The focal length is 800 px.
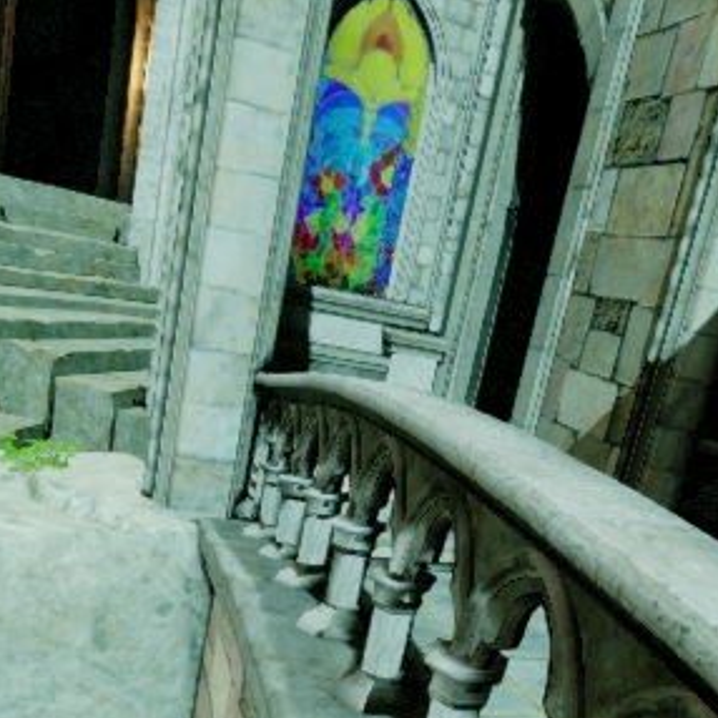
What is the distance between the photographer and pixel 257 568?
4.70 m

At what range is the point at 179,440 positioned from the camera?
6218 mm

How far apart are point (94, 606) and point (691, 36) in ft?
23.7

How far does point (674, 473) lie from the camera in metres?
7.36

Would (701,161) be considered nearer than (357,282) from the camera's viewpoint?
Yes

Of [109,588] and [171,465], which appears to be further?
[171,465]

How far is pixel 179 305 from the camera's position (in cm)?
626

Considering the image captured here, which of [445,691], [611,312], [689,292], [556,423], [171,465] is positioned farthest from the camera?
[556,423]

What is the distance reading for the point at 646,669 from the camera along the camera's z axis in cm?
157

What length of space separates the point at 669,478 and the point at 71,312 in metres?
6.85

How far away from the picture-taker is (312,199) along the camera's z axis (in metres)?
20.5

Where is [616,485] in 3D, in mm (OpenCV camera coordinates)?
(696, 348, 2086)

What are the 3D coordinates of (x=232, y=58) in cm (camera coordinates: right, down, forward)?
(-83, -199, 594)

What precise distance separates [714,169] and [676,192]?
0.48 meters

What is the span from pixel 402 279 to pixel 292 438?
756cm

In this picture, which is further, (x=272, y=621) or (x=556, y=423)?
(x=556, y=423)

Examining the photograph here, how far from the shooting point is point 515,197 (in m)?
12.3

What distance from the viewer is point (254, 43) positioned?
19.4 feet

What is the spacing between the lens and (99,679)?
233 inches

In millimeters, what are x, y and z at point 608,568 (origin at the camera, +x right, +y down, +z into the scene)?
(505, 425, 1537)

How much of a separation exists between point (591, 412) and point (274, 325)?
362 centimetres

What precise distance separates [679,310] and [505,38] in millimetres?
6672

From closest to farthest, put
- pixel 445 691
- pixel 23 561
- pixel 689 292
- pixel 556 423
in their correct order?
1. pixel 445 691
2. pixel 23 561
3. pixel 689 292
4. pixel 556 423
